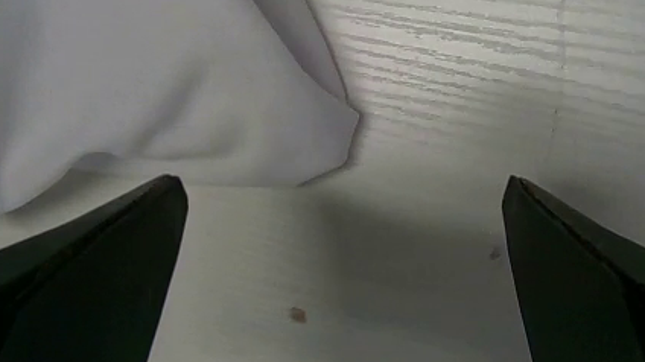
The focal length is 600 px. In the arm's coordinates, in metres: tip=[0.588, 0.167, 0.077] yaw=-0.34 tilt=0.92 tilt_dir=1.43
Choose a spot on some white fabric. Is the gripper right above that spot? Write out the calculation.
White fabric: at (136, 34)
Where the gripper would land: (389, 173)
Error right in the picture ≈ -0.063 m
Error up in the picture ≈ 0.041 m
Picture right, in the arm's axes = (cos(yaw), sin(yaw)) = (cos(-0.34), sin(-0.34)) = (0.943, -0.333)
Picture up, in the arm's axes = (-sin(yaw), cos(yaw)) = (0.333, 0.943)
Move = error right × picture right + error up × picture up = -0.063 × (0.943, -0.333) + 0.041 × (0.333, 0.943) = (-0.046, 0.060) m
Goal = tip + move = (0.588, 0.167) + (-0.046, 0.060) = (0.542, 0.227) m
Length of the move = √((-0.046)² + 0.060²) = 0.076 m
Lined up (within 0.02 m)? 0.076 ≥ 0.02, so no
